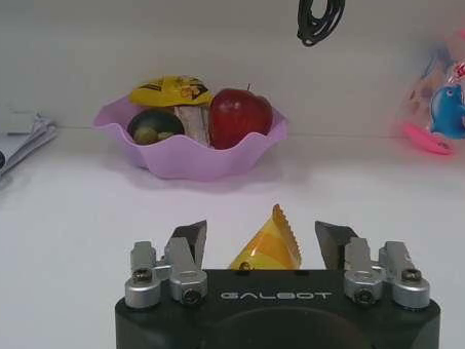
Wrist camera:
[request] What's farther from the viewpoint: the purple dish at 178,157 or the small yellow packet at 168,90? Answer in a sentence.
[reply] Depth comparison of the purple dish at 178,157 and the small yellow packet at 168,90: the farther is the small yellow packet.
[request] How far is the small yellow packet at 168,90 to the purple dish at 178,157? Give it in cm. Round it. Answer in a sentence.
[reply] The actual distance between the small yellow packet at 168,90 and the purple dish at 178,157 is close to 11cm.
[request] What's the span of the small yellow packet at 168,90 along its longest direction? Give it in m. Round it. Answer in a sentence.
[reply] At its longest, the small yellow packet at 168,90 measures roughly 0.09m.
